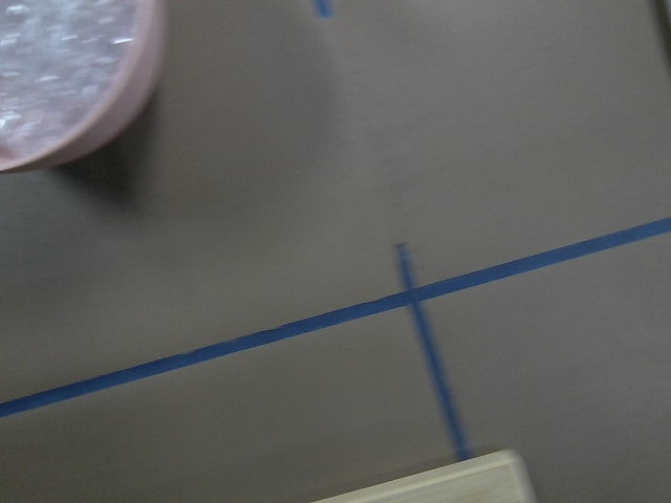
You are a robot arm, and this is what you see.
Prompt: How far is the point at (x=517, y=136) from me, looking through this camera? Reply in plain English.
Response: Looks like 34.8 centimetres.

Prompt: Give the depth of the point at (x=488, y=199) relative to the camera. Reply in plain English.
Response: Roughly 34.8 centimetres.

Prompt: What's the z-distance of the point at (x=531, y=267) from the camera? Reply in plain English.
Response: Roughly 34.7 centimetres from the viewpoint.

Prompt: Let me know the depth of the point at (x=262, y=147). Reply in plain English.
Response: I'd say 34.9 centimetres.

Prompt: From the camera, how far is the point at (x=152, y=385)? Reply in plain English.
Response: Around 35.1 centimetres.

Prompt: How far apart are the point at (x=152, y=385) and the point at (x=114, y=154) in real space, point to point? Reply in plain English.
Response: That's roughly 16.8 centimetres.

